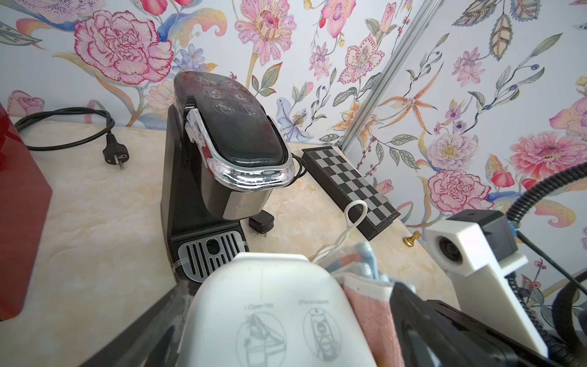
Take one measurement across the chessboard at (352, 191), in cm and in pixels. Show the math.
Real size ≈ 31.3 cm
Edge pixels: (314, 148), (384, 228)
Apparent size = √((384 - 314)² + (228 - 148)²) = 106 px
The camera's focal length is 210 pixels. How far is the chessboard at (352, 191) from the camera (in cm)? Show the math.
Depth = focal length · real size / apparent size = 210 · 31.3 / 106 = 62.0 cm
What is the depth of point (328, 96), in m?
0.729
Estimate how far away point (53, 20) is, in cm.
34.8
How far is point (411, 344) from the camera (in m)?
0.083
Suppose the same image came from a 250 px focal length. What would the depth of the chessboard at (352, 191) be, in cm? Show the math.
Depth = focal length · real size / apparent size = 250 · 31.3 / 106 = 73.8 cm
